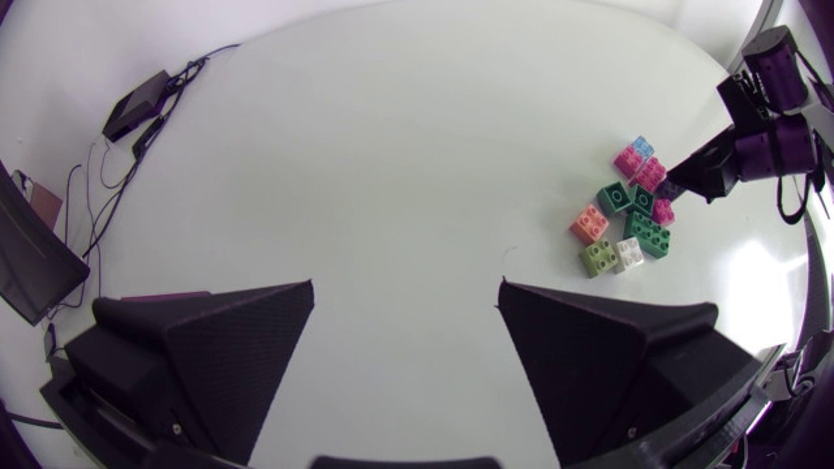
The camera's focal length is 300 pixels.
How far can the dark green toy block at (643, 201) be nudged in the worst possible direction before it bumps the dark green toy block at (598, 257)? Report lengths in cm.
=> 6 cm.
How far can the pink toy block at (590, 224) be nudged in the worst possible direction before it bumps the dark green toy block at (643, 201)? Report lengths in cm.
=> 4 cm.
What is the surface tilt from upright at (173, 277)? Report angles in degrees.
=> 90°.
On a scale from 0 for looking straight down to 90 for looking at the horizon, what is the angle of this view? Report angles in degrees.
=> 20°.
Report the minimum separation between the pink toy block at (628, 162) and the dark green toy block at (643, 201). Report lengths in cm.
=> 2 cm.
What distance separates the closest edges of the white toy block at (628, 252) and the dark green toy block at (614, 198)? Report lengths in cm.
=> 3 cm.
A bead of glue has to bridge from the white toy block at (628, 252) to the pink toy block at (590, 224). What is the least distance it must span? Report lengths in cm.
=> 2 cm.
